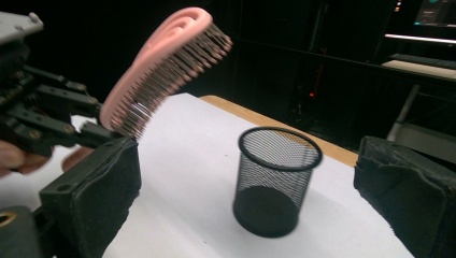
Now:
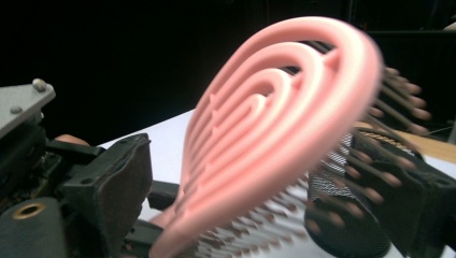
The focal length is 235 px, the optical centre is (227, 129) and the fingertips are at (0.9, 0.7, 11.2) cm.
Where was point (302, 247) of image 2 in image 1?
[225, 224]
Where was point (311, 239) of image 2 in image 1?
[234, 218]
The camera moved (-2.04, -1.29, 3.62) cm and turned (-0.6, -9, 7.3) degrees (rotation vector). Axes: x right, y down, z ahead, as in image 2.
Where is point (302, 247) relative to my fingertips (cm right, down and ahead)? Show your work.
In image 1: (225, 224)
Lens distortion: small
Corrected for the turn = (225, 224) rotated by (0.6, 9, -7.3) degrees = (274, 220)
Disparity in x = 274 - 302 = -28 px
Pixels from centre = 274 - 227 = 47 px
Depth = (focal length * move right - pixels from centre * move ahead) / disparity = (235 * (-2.04) - 47 * 3.62) / (-28) = (-479.4 - 170.14) / (-28) = -649.54 / (-28) = 23.2 cm
Right of the camera: about 7.5 cm
Down from the camera: about 11.9 cm
From the fingertips = (right, down, depth) - fingertips = (7.5, 11.9, 23.2) - (0.9, 0.7, 11.2) = (6.6, 11.2, 12.0) cm
Would the fingertips close on that exact spot? no
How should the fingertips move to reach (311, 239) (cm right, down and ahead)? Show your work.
In image 1: (234, 218)
Lens distortion: small
Corrected for the turn = (234, 218) rotated by (0.6, 9, -7.3) degrees = (283, 213)
Disparity in x = 283 - 311 = -28 px
Pixels from centre = 283 - 227 = 56 px
Depth = (focal length * move right - pixels from centre * move ahead) / disparity = (235 * (-2.04) - 56 * 3.62) / (-28) = (-479.4 - 202.72) / (-28) = -682.12 / (-28) = 24.4 cm
Right of the camera: about 8.8 cm
Down from the camera: about 11.6 cm
From the fingertips = (right, down, depth) - fingertips = (8.8, 11.6, 24.4) - (0.9, 0.7, 11.2) = (7.9, 10.9, 13.2) cm
Would the fingertips close on that exact spot? no
